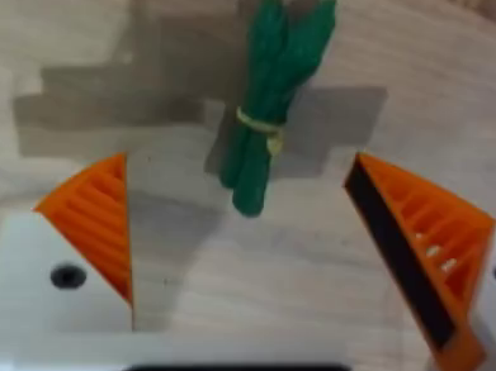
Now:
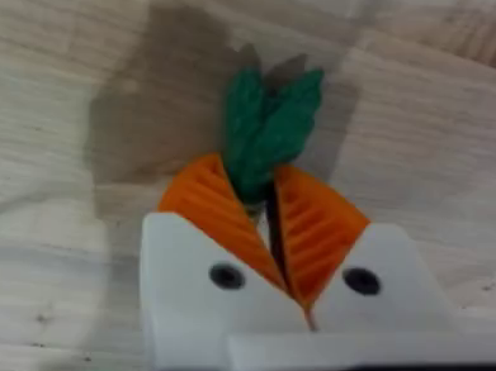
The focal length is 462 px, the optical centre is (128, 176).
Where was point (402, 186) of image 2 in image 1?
[406, 127]
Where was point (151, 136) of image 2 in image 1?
[189, 65]
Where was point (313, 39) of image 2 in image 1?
out of view
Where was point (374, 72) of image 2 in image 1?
[380, 13]
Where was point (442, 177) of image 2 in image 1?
[439, 120]
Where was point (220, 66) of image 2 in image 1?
out of view
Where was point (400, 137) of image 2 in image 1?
[402, 77]
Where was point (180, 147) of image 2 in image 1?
[214, 77]
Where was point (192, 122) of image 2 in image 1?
[225, 52]
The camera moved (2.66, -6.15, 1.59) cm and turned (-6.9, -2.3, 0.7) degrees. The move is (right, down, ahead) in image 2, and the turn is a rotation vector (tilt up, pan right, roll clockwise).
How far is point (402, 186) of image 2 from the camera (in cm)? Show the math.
Match in image 1: (406, 127)
Lens distortion: small
With the camera's turn undone = (406, 127) rotated by (6.9, 2.3, -0.7) degrees = (437, 64)
Shift in y = 64 - 186 = -122 px
Pixels from centre = 64 - 176 = -112 px
Depth = (focal length * move down - pixels from centre * move ahead) / shift = (462 * (-6.15) - (-112) * 1.59) / (-122) = (-2841.3 - (-178.08)) / (-122) = -2663.22 / (-122) = 21.8 cm
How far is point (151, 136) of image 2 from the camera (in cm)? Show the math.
Match in image 1: (189, 65)
Lens distortion: small
With the camera's turn undone = (189, 65) rotated by (6.9, 2.3, -0.7) degrees = (209, 2)
Shift in y = 2 - 136 = -134 px
Pixels from centre = 2 - 176 = -174 px
Depth = (focal length * move down - pixels from centre * move ahead) / shift = (462 * (-6.15) - (-174) * 1.59) / (-134) = (-2841.3 - (-276.66)) / (-134) = -2564.64 / (-134) = 19.1 cm
